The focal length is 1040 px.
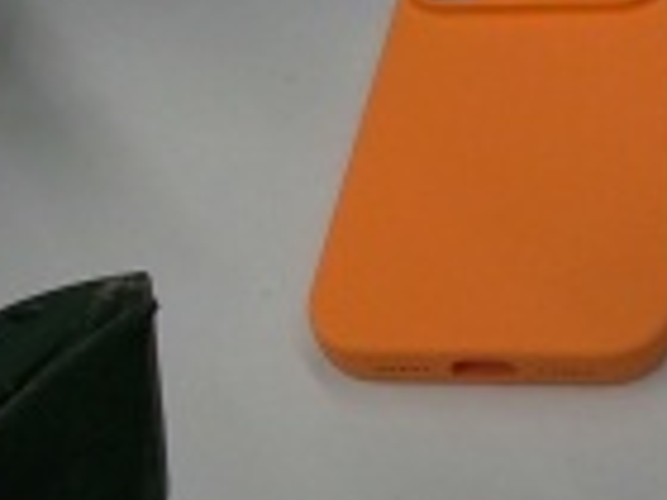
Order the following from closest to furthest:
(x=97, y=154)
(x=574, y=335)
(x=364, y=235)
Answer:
(x=574, y=335) < (x=364, y=235) < (x=97, y=154)

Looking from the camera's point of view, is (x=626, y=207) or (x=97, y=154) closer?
(x=626, y=207)

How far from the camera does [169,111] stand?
0.289 m

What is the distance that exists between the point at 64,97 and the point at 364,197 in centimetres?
10.9

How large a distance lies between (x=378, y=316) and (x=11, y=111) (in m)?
0.142

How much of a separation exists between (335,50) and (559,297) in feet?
0.391

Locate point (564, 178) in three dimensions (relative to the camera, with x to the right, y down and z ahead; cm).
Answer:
(5.1, -1.6, 22.2)

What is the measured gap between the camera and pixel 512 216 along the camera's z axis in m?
0.219

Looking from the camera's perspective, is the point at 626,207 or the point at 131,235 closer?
the point at 626,207

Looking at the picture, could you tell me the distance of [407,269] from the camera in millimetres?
216

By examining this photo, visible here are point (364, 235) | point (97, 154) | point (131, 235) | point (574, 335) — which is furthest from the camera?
point (97, 154)

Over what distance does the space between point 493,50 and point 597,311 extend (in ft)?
0.288

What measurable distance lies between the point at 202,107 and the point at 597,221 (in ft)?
0.394

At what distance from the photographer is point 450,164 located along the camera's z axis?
234mm

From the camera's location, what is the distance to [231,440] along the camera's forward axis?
21.3 cm

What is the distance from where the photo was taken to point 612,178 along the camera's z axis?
0.219 m

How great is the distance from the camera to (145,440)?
0.076m

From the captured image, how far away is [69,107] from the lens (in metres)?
0.299

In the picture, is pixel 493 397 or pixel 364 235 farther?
pixel 364 235

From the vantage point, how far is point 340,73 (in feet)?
0.930

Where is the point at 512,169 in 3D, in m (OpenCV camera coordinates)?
(0.040, -0.018, 0.228)

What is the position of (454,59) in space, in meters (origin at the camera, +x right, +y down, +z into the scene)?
(0.031, -0.048, 0.258)

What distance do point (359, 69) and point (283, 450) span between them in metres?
0.116
